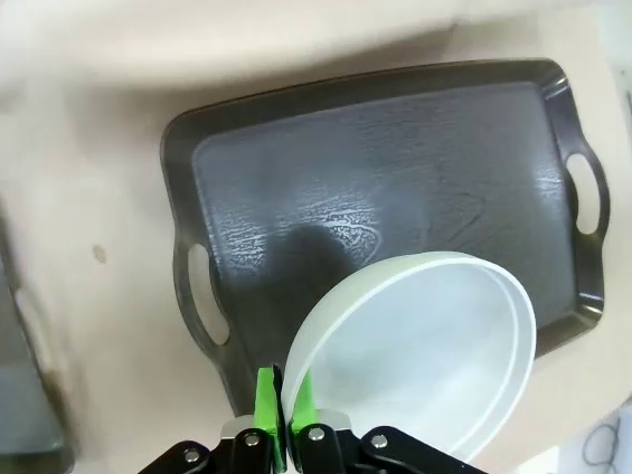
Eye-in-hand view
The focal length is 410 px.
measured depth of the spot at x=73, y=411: 0.322 m
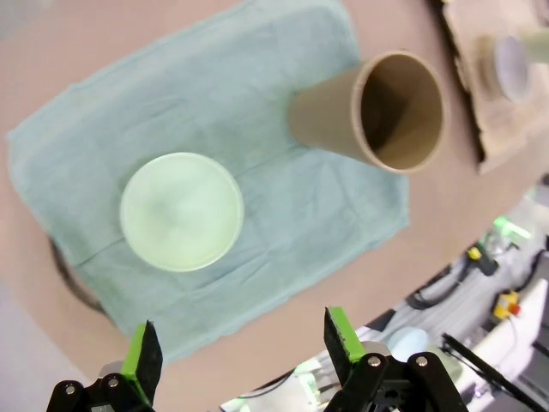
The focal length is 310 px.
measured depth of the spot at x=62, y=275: 0.285 m
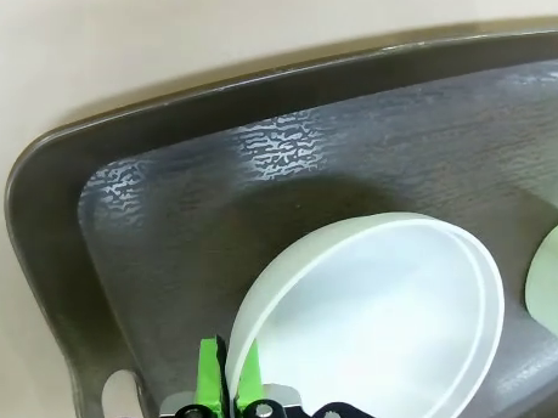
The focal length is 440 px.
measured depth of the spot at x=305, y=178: 0.177 m
